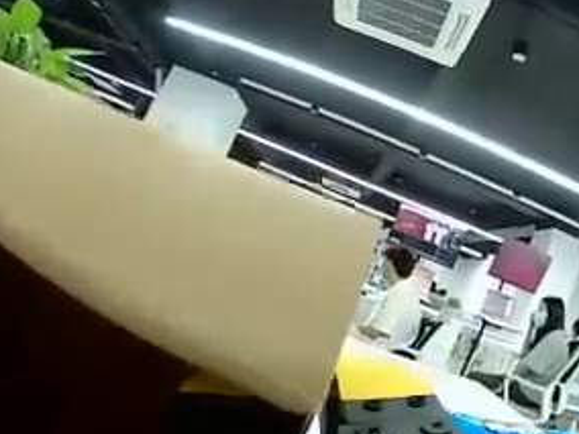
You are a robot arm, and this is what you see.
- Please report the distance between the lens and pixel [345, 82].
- 390.6 cm
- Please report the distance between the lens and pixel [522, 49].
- 239.9 cm
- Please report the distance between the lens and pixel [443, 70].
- 308.0 cm
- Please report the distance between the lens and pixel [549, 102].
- 282.4 cm
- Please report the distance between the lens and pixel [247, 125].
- 510.6 cm
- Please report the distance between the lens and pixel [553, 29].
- 209.5 cm
